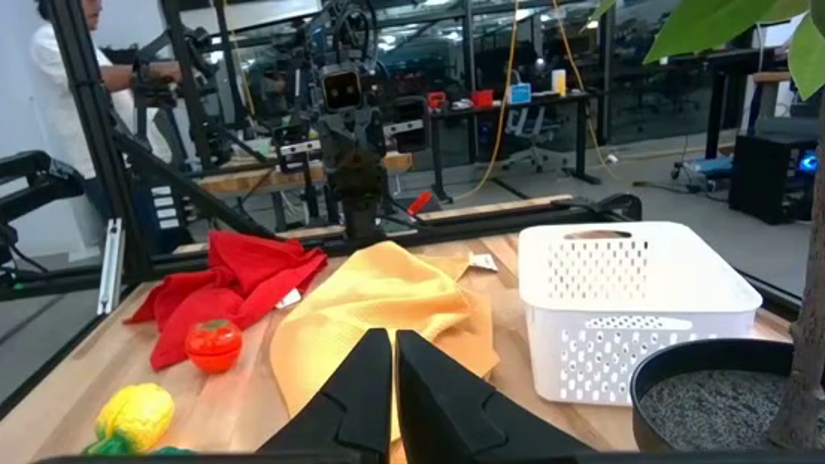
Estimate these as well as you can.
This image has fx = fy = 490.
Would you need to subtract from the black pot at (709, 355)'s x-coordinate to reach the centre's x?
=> Yes.
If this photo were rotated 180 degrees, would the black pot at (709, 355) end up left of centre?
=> Yes.
